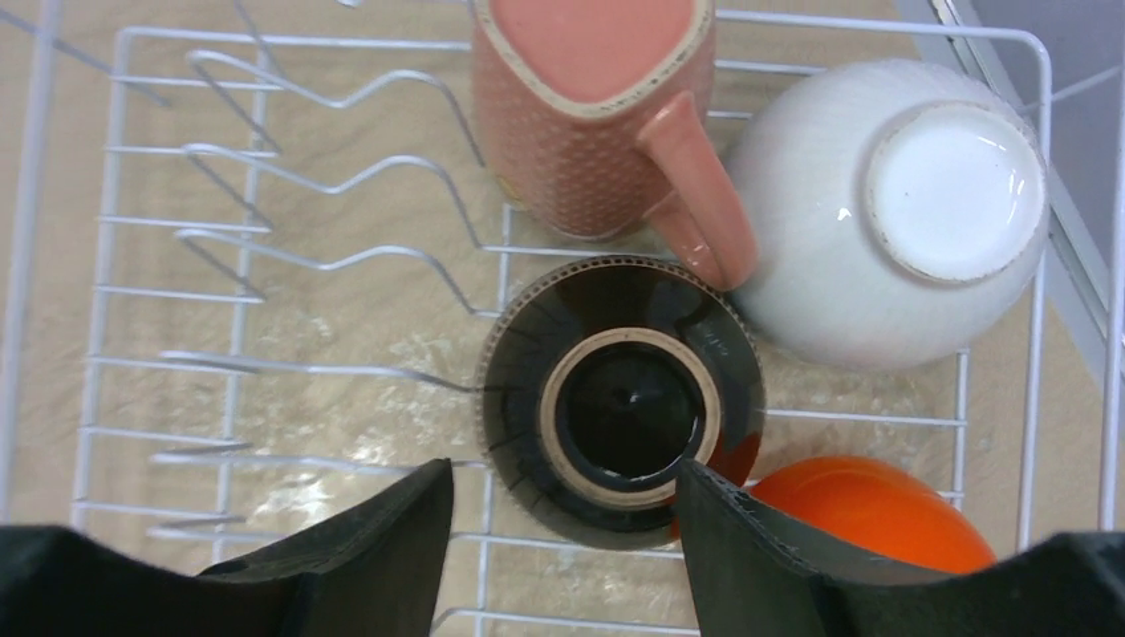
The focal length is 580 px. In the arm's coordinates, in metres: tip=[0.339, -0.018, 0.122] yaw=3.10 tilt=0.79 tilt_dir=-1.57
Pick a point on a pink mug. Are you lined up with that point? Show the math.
Pink mug: at (591, 108)
Going straight down, the gripper lands at: (567, 451)
Gap right in the picture ≈ 0.007 m
Gap up in the picture ≈ 0.085 m
Picture right, in the arm's axes = (cos(yaw), sin(yaw)) = (cos(3.10), sin(3.10)) = (-0.999, 0.042)
Picture up, in the arm's axes = (-sin(yaw), cos(yaw)) = (-0.042, -0.999)
Move = gap right · picture right + gap up · picture up = 0.007 · (-0.999, 0.042) + 0.085 · (-0.042, -0.999) = (-0.011, -0.085) m
New position = tip + move = (0.339, -0.018) + (-0.011, -0.085) = (0.328, -0.103) m
Distance to move = √((-0.011)² + (-0.085)²) = 0.086 m
Lined up (within 0.02 m)? 0.086 ≥ 0.02, so no
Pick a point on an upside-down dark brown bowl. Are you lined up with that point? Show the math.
Upside-down dark brown bowl: at (624, 413)
Going straight down, the gripper lands at: (567, 451)
Gap right in the picture ≈ 0.017 m
Gap up in the picture ≈ 0.012 m
Picture right, in the arm's axes = (cos(yaw), sin(yaw)) = (cos(3.10), sin(3.10)) = (-0.999, 0.042)
Picture up, in the arm's axes = (-sin(yaw), cos(yaw)) = (-0.042, -0.999)
Move = gap right · picture right + gap up · picture up = 0.017 · (-0.999, 0.042) + 0.012 · (-0.042, -0.999) = (-0.017, -0.011) m
New position = tip + move = (0.339, -0.018) + (-0.017, -0.011) = (0.322, -0.029) m
Distance to move = √((-0.017)² + (-0.011)²) = 0.02025 m
Lined up (within 0.02 m)? 0.02025 ≥ 0.02, so no
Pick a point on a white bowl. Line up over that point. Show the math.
White bowl: at (917, 214)
Going straight down, the gripper lands at: (567, 451)
Gap right in the picture ≈ 0.102 m
Gap up in the picture ≈ 0.069 m
Picture right, in the arm's axes = (cos(yaw), sin(yaw)) = (cos(3.10), sin(3.10)) = (-0.999, 0.042)
Picture up, in the arm's axes = (-sin(yaw), cos(yaw)) = (-0.042, -0.999)
Move = gap right · picture right + gap up · picture up = 0.102 · (-0.999, 0.042) + 0.069 · (-0.042, -0.999) = (-0.105, -0.065) m
New position = tip + move = (0.339, -0.018) + (-0.105, -0.065) = (0.234, -0.083) m
Distance to move = √((-0.105)² + (-0.065)²) = 0.123 m
Lined up already (within 0.02 m)? 0.123 ≥ 0.02, so no
